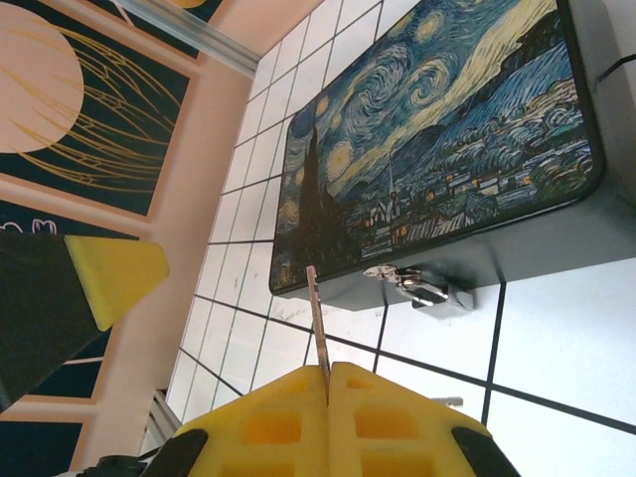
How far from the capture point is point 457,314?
0.885 feet

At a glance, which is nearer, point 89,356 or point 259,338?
point 259,338

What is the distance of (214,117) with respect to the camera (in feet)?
2.75

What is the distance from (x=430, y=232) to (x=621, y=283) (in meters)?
0.10

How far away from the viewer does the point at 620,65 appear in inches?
8.93

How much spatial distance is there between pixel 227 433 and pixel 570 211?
0.489 feet

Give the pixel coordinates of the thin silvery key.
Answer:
(318,333)

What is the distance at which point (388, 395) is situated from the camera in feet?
0.24

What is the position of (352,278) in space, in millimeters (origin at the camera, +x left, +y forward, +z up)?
(-22, 255, -23)

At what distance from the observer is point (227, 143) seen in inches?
33.56

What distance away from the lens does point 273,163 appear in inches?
23.82

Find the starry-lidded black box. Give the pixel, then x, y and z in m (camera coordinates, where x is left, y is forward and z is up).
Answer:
(447, 129), at (-0.069, 0.207, 0.060)

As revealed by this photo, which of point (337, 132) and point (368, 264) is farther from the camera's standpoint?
point (337, 132)

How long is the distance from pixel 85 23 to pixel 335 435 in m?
0.89

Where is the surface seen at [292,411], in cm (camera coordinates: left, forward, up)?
(0.4, 7.0, -3.0)

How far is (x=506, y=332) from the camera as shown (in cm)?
23.9

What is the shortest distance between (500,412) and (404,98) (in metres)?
0.20

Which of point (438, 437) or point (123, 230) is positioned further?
point (123, 230)

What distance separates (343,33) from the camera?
53.3cm
